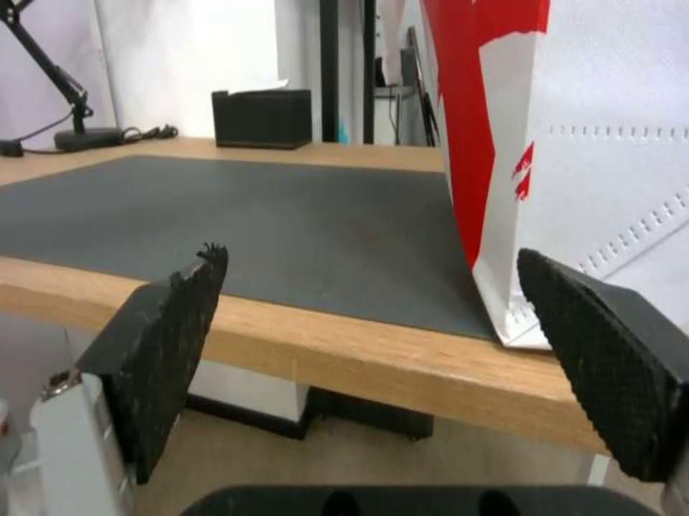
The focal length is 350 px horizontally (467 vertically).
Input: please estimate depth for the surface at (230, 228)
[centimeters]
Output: ~39 centimeters
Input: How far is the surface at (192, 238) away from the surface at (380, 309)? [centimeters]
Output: ~23 centimeters
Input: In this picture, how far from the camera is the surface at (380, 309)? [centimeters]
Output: ~25 centimeters
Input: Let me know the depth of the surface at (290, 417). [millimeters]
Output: ~1229 millimeters
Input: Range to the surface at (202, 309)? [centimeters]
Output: ~11 centimeters
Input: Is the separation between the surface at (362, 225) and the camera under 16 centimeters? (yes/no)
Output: no
